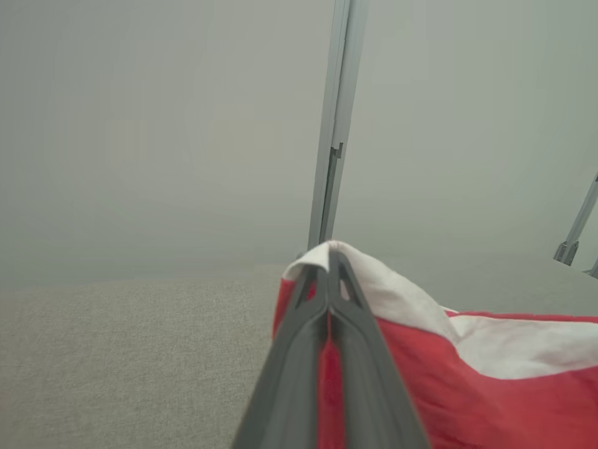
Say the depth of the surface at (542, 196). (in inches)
35.3 inches
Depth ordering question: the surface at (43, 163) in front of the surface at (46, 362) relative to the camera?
no
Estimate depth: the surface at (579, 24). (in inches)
27.4 inches
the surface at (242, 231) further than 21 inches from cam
yes
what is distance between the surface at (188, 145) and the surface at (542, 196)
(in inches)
40.7 inches
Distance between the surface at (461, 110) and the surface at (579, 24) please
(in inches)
15.6 inches
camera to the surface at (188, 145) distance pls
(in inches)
23.2 inches
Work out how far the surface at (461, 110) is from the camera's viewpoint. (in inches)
28.6 inches
